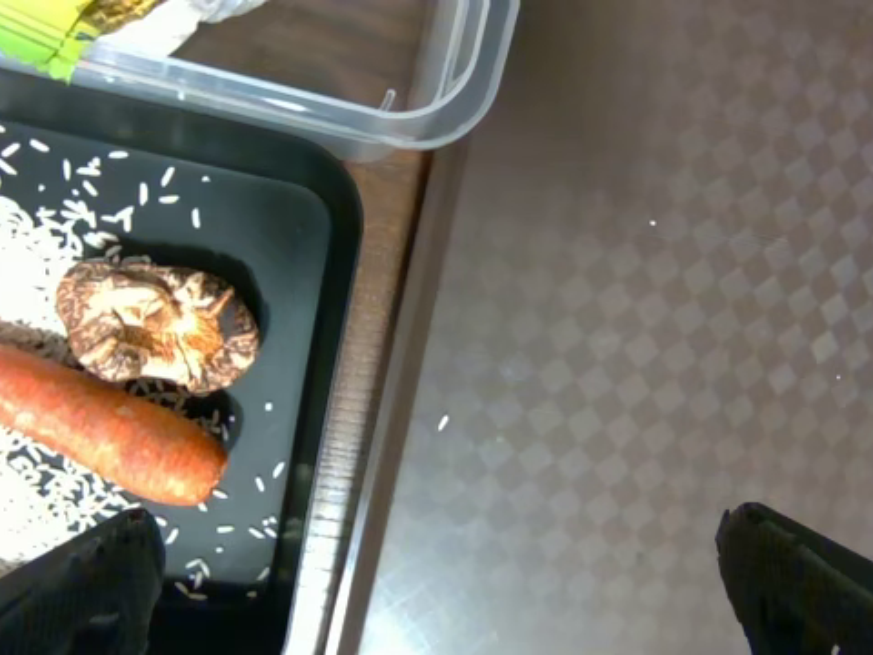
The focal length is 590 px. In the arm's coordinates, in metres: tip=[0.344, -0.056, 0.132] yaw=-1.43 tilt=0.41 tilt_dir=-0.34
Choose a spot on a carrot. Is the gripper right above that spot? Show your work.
Carrot: pixel (120, 435)
Spot straight below the gripper: (369, 382)
Error right in the image ≈ -0.081 m
Error up in the image ≈ -0.010 m
Image right, in the arm's axes = (cos(yaw), sin(yaw)) = (cos(-1.43), sin(-1.43)) = (0.140, -0.990)
Image up, in the arm's axes = (-sin(yaw), cos(yaw)) = (0.990, 0.140)
Move = error right · image right + error up · image up = -0.081 · (0.140, -0.990) + (-0.010) · (0.990, 0.140) = (-0.021, 0.079) m
New position = tip + move = (0.344, -0.056) + (-0.021, 0.079) = (0.323, 0.023) m
Distance to move = √((-0.021)² + 0.079²) = 0.082 m
Lined up (within 0.02 m)? 0.082 ≥ 0.02, so no
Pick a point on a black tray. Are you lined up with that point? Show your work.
Black tray: pixel (275, 239)
Spot straight below the gripper: (369, 382)
Error right in the image ≈ -0.035 m
Error up in the image ≈ 0.054 m
Image right, in the arm's axes = (cos(yaw), sin(yaw)) = (cos(-1.43), sin(-1.43)) = (0.140, -0.990)
Image up, in the arm's axes = (-sin(yaw), cos(yaw)) = (0.990, 0.140)
Move = error right · image right + error up · image up = -0.035 · (0.140, -0.990) + 0.054 · (0.990, 0.140) = (0.049, 0.042) m
New position = tip + move = (0.344, -0.056) + (0.049, 0.042) = (0.393, -0.014) m
Distance to move = √(0.049² + 0.042²) = 0.065 m
Lined up (within 0.02 m)? 0.065 ≥ 0.02, so no
